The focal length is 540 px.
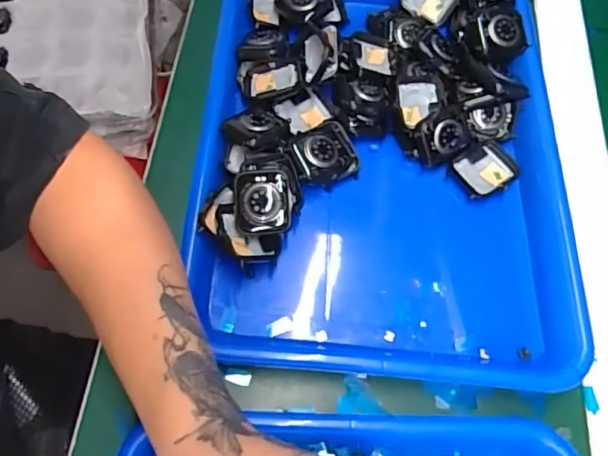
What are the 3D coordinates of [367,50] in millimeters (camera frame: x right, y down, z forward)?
(49, -139, 421)

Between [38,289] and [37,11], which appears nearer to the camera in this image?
[37,11]

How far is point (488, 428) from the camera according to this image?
0.309 meters

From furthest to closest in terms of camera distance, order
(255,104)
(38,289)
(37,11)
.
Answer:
(38,289)
(37,11)
(255,104)

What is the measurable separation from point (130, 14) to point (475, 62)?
52.3 centimetres

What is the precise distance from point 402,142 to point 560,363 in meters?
0.177

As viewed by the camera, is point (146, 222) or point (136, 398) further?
point (146, 222)

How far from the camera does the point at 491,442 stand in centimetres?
31.0

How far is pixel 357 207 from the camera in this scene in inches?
15.21

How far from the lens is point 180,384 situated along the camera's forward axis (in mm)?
236

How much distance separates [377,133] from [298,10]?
12.6 centimetres

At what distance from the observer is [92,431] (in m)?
0.312

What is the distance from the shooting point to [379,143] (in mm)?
404

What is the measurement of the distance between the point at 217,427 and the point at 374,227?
19.8cm

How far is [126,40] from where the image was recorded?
71.8 centimetres

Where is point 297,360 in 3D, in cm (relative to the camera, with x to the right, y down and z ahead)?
(-0.4, 7.7, 31.7)

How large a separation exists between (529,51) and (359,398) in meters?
0.290

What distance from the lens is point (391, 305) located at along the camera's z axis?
1.176 ft

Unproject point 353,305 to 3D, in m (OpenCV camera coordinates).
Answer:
(0.032, 0.050, 0.357)

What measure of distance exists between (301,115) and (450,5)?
164 mm

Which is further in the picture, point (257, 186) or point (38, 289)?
point (38, 289)

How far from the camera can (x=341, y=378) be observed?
0.338 meters

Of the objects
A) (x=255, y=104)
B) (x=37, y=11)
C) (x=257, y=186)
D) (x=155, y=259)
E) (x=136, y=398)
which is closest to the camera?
(x=136, y=398)
